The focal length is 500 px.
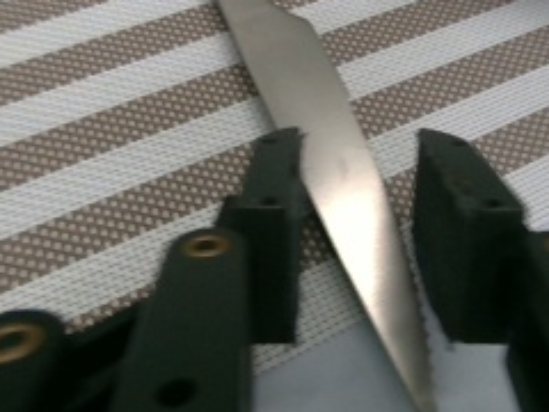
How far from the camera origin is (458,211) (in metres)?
0.07

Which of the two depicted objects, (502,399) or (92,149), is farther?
(92,149)

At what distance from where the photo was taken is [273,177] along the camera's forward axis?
83mm

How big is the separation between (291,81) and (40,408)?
3.13 inches

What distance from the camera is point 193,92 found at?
0.12 metres

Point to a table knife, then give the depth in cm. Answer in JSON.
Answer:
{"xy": [300, 65], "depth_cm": 11.5}

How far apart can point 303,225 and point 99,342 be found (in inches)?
1.75

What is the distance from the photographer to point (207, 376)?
5.3 centimetres

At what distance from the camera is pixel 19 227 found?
11.4 centimetres

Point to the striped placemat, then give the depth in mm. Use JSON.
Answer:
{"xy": [72, 133], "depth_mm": 122}

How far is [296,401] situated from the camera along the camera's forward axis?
98 mm

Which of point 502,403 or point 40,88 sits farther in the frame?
point 40,88

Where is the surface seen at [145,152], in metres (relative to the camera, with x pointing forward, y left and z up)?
(0.120, 0.030, 0.013)

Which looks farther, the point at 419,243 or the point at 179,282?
the point at 419,243

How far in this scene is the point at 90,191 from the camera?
0.12 m

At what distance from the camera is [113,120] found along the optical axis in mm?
123

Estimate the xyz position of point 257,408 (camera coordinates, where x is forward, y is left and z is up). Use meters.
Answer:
(0.098, 0.003, -0.039)

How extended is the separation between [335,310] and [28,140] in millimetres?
81
